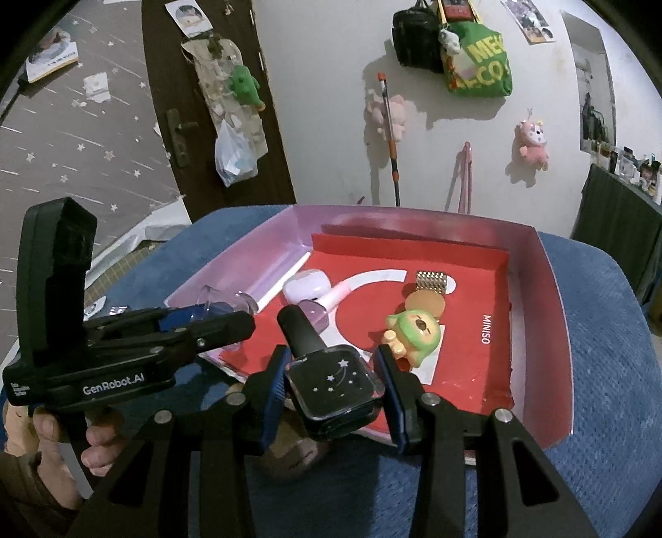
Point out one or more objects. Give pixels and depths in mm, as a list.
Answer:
- green-hooded figurine [414, 335]: 177 mm
- black nail polish bottle [331, 379]: 96 mm

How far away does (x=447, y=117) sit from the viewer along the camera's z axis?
95.2cm

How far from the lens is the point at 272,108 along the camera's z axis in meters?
1.208

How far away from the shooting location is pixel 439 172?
1163mm

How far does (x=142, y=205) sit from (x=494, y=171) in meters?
1.562

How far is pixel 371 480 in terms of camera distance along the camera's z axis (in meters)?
0.128

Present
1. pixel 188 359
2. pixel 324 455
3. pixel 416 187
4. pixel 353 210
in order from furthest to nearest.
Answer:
pixel 416 187 > pixel 353 210 > pixel 324 455 > pixel 188 359

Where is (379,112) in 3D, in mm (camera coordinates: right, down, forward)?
(233, -855, 1009)

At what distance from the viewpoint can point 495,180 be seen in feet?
3.427

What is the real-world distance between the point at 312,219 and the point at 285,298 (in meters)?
0.130

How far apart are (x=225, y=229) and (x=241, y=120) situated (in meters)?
0.850

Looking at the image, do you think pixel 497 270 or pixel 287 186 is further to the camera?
pixel 287 186

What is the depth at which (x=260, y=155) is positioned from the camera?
1.202 meters

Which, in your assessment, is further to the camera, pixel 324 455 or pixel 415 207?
pixel 415 207

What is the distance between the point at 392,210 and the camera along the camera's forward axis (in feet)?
0.920

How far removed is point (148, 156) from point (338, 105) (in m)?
0.993

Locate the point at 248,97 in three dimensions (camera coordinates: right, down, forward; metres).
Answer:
(-0.401, -0.918, 0.924)

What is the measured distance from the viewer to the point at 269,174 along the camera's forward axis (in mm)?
1326
